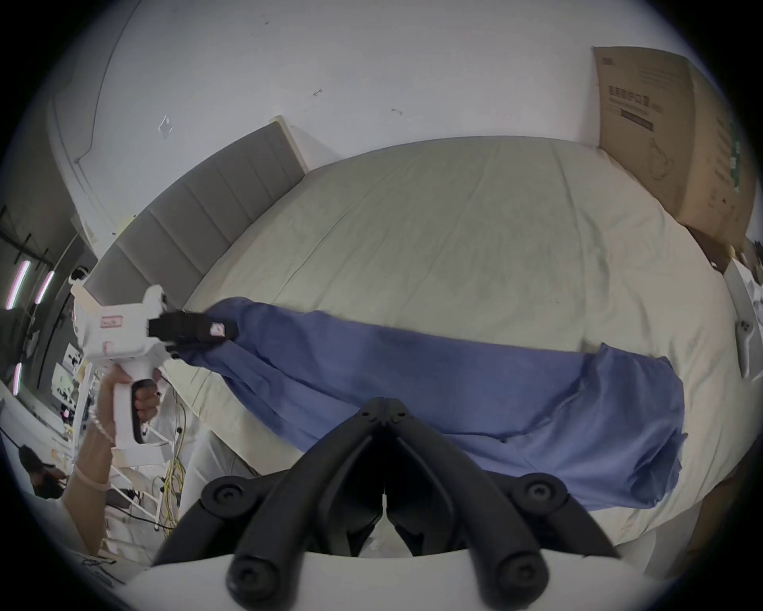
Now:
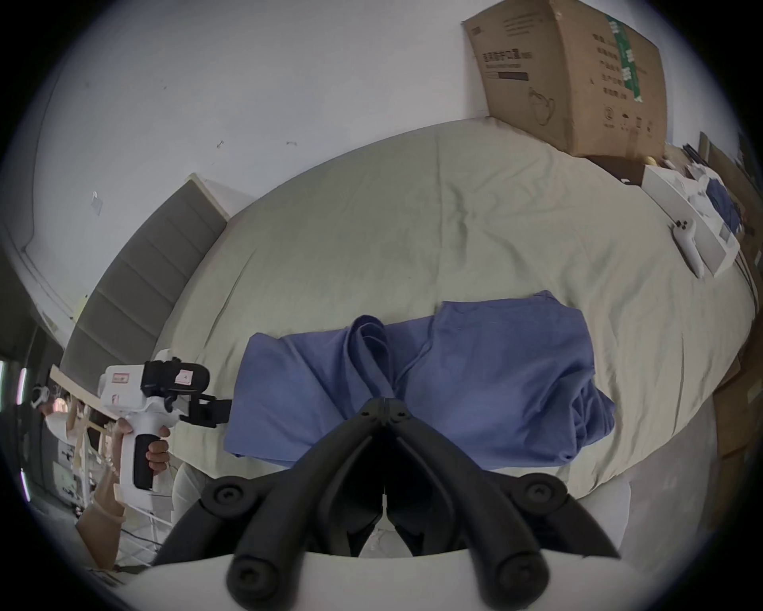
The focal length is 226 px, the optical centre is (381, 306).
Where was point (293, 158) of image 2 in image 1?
[394, 128]
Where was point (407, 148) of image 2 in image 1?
[526, 154]
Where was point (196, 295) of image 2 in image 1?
[263, 241]
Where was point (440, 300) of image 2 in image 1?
[593, 339]
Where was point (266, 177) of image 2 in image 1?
[360, 140]
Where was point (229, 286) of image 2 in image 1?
[312, 241]
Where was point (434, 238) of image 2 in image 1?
[578, 266]
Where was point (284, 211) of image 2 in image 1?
[385, 178]
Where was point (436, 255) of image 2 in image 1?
[582, 287]
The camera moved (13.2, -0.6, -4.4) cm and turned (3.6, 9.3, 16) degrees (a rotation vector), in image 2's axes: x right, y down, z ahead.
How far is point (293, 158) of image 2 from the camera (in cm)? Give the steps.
Match in image 1: (394, 128)
Lens distortion: too large to triangulate
Estimated depth: about 89.5 cm
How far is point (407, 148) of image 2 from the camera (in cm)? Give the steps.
Match in image 1: (526, 154)
Lens distortion: too large to triangulate
Estimated depth: about 63.9 cm
